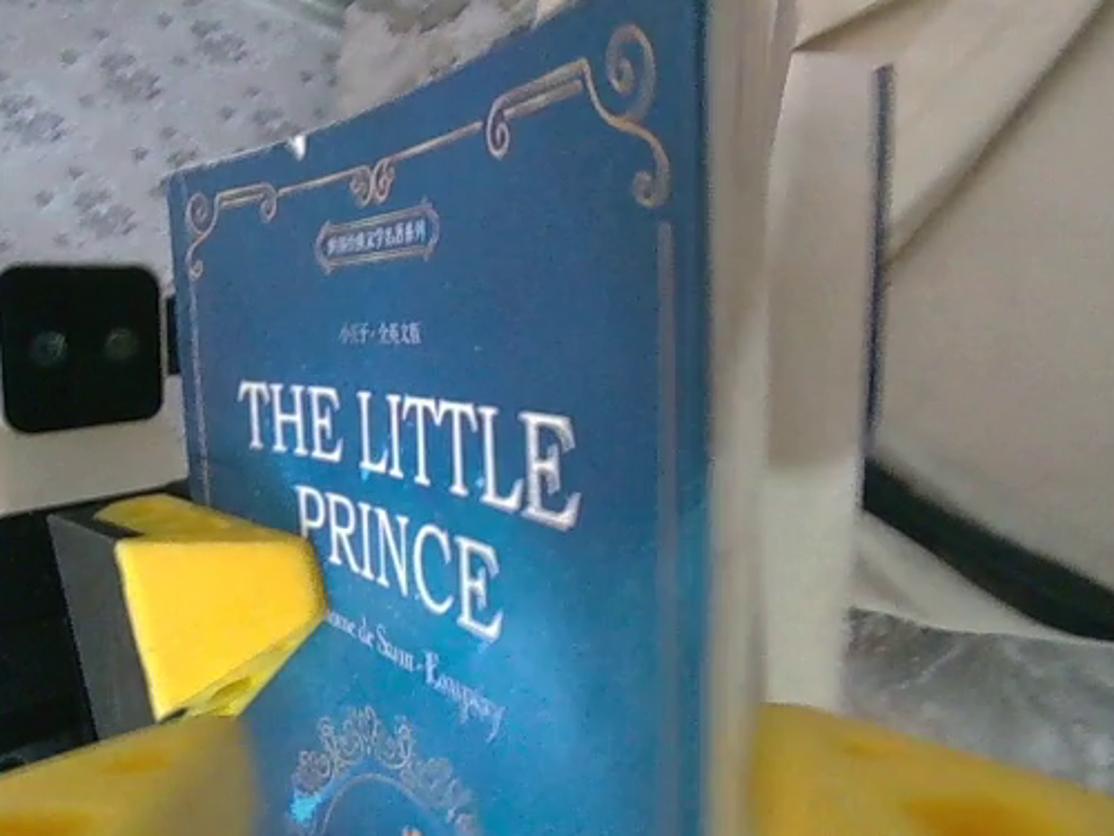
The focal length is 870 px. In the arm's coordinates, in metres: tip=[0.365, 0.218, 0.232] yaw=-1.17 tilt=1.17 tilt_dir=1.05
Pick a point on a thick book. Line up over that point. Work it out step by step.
Thick book: at (451, 297)
Spot straight below the gripper: (591, 751)
Error right in the image ~ -0.003 m
Error up in the image ~ 0.055 m
Image right, in the arm's axes = (cos(yaw), sin(yaw)) = (cos(-1.17), sin(-1.17)) = (0.390, -0.921)
Image up, in the arm's axes = (-sin(yaw), cos(yaw)) = (0.921, 0.390)
Move = error right * image right + error up * image up = -0.003 * (0.390, -0.921) + 0.055 * (0.921, 0.390) = (0.049, 0.024) m
Goal = tip + move = (0.365, 0.218) + (0.049, 0.024) = (0.414, 0.242) m
Length of the move = sqrt(0.049**2 + 0.024**2) = 0.055 m
Lined up already (within 0.02 m)? 0.055 >= 0.02, so no
